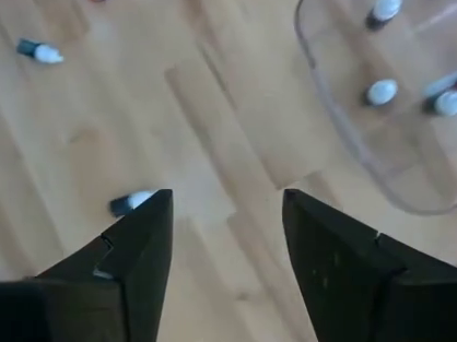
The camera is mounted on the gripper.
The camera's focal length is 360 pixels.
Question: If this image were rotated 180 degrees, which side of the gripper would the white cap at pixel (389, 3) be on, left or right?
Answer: left

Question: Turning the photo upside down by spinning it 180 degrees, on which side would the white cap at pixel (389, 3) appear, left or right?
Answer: left

